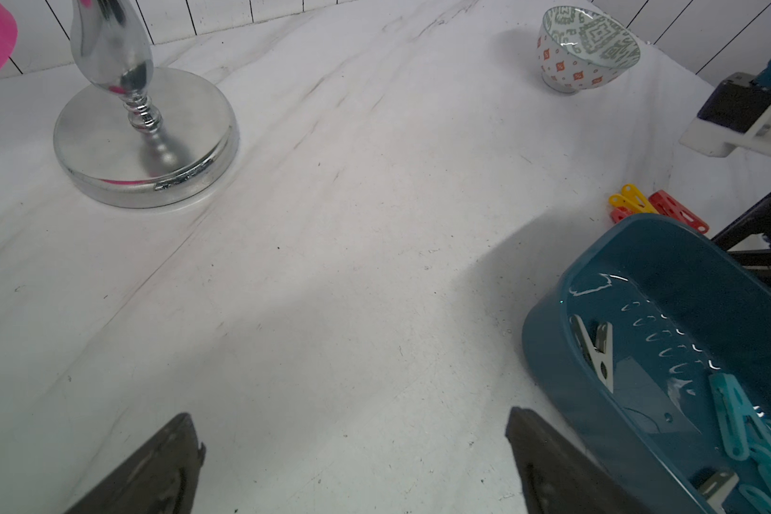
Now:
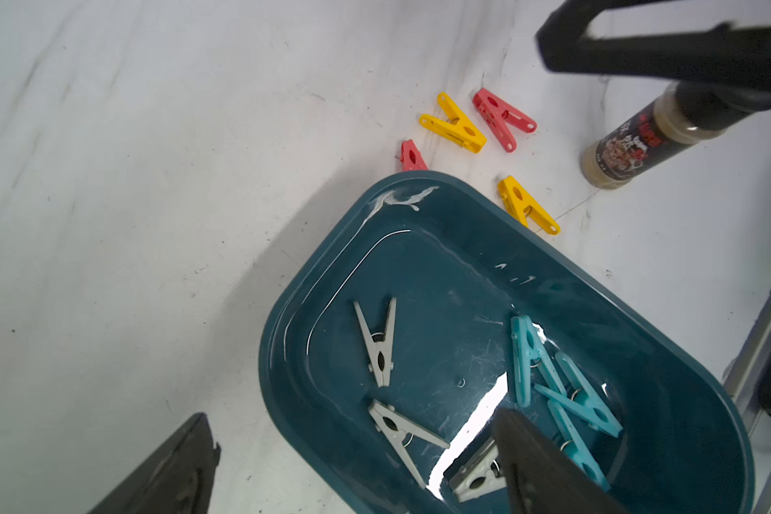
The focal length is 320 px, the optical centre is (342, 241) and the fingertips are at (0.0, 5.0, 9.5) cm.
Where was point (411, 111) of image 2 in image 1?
[599, 190]
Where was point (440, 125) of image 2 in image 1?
[631, 204]
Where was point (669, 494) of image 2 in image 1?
out of view
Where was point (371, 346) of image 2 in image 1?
[594, 354]
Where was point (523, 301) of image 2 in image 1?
[724, 361]
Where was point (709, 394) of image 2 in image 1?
out of view
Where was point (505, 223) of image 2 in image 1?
[738, 271]
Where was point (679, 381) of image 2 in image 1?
out of view
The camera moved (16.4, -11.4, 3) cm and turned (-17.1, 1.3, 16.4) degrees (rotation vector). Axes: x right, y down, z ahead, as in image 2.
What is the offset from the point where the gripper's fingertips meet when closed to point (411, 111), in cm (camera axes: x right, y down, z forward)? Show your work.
In image 1: (599, 190)
Lens distortion: small
Corrected for the turn = (599, 190) rotated by (17.1, -1.3, -16.4) degrees = (579, 5)
Shift in x = 579 - 411 = 168 px
Pixels from centre = 579 - 342 = 237 px
Depth = (focal length * move right - pixels from centre * move ahead) / shift = (320 * 16.4 - 237 * 3) / 168 = (5248 - 711) / 168 = 4537 / 168 = 27.0 cm
Right of the camera ~ 5.8 cm
Down from the camera ~ -10.3 cm
From the fingertips = (right, down, depth) - fingertips = (5.8, -10.3, 27.0) - (0.0, 5.0, 9.5) = (5.8, -15.3, 17.5) cm
Would closing now pinch that exact spot? no
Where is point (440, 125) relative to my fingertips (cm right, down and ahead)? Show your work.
In image 1: (631, 204)
Lens distortion: small
Corrected for the turn = (631, 204) rotated by (17.1, -1.3, -16.4) degrees = (615, 12)
Shift in x = 615 - 440 = 175 px
Pixels from centre = 615 - 342 = 273 px
Depth = (focal length * move right - pixels from centre * move ahead) / shift = (320 * 16.4 - 273 * 3) / 175 = (5248 - 819) / 175 = 4429 / 175 = 25.3 cm
Right of the camera ~ 7.8 cm
Down from the camera ~ -8.6 cm
From the fingertips = (right, down, depth) - fingertips = (7.8, -8.6, 25.3) - (0.0, 5.0, 9.5) = (7.8, -13.6, 15.8) cm
Would closing now pinch that exact spot? no
